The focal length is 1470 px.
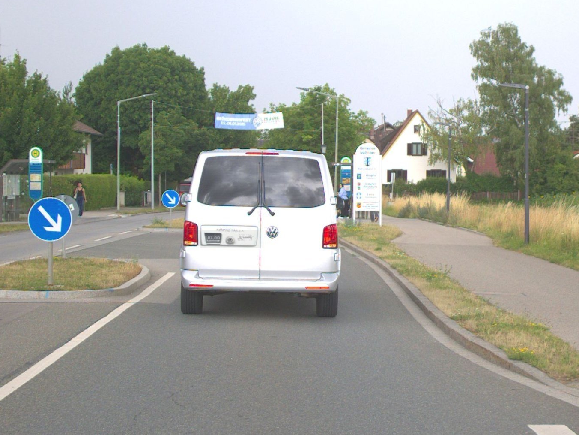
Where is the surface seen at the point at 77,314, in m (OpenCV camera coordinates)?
(-2.44, 1.11, 16.96)

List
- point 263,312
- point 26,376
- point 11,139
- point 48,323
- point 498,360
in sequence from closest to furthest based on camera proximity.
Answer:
1. point 26,376
2. point 498,360
3. point 48,323
4. point 263,312
5. point 11,139

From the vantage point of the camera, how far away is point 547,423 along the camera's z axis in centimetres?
977

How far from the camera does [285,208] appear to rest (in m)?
16.3

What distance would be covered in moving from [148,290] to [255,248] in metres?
4.89

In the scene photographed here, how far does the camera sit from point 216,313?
56.6 ft

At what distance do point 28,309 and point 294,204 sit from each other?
11.7ft

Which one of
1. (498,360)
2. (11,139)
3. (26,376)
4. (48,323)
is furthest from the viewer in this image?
(11,139)

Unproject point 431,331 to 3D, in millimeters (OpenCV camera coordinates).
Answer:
(1549, 1233, 16016)

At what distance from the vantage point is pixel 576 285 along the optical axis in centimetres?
2337

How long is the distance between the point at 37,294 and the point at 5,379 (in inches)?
323

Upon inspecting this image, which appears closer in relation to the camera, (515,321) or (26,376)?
(26,376)

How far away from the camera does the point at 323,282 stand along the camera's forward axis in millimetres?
16358

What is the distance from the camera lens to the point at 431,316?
1787cm

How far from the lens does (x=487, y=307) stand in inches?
701

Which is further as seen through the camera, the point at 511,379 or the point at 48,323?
the point at 48,323

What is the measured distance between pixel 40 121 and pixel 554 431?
55919 millimetres

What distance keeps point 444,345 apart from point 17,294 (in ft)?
23.1

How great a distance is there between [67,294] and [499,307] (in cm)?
571

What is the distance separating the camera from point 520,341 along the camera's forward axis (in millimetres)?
14047

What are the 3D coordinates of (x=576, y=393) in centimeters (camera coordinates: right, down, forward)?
(221, 135, 1128)

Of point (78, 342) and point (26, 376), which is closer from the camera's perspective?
point (26, 376)

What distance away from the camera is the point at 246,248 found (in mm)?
16347
